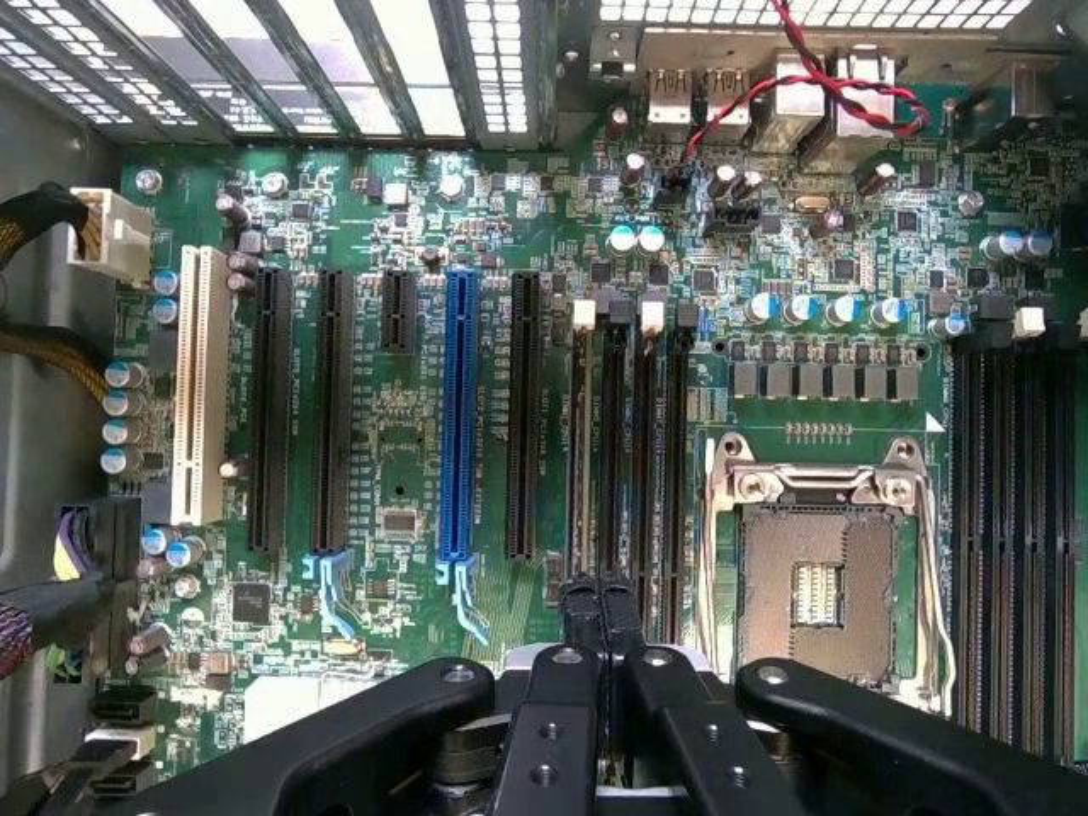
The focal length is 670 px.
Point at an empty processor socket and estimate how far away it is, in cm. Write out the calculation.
Position in the image: (820, 587)
Endpoints: (743, 588), (890, 597)
Apparent span = sqrt((890 - 743)^2 + (597 - 588)^2) = 147 px
True span: about 4.7 cm
Depth = focal length * true span / apparent span = 670 * 4.7 / 147 = 21.4 cm
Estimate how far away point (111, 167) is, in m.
0.22
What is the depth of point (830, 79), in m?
0.19
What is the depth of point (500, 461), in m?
0.22
